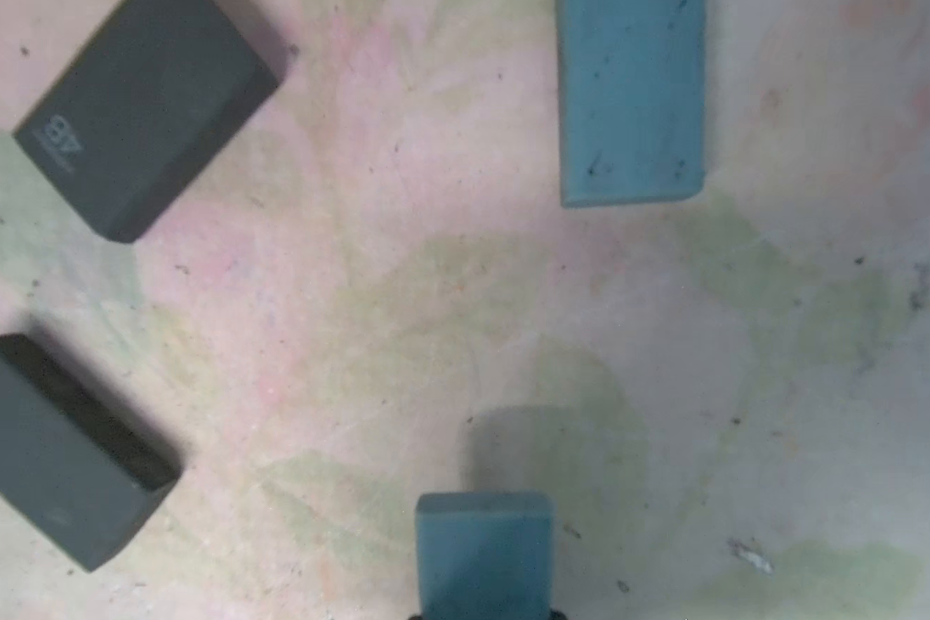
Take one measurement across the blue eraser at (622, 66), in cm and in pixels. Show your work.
Physical span ≈ 2.5 cm
Opposite edges: (559, 66), (703, 66)
Span in pixels = 703 - 559 = 144 px
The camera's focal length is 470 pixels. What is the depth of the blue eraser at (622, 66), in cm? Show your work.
Distance from the camera = focal length · physical span / span in pixels = 470 · 2.5 / 144 = 8.2 cm
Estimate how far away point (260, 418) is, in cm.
10.4
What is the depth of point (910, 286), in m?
0.10
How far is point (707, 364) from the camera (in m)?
0.10
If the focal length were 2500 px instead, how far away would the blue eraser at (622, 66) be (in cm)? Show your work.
Distance from the camera = focal length · physical span / span in pixels = 2500 · 2.5 / 144 = 43.4 cm
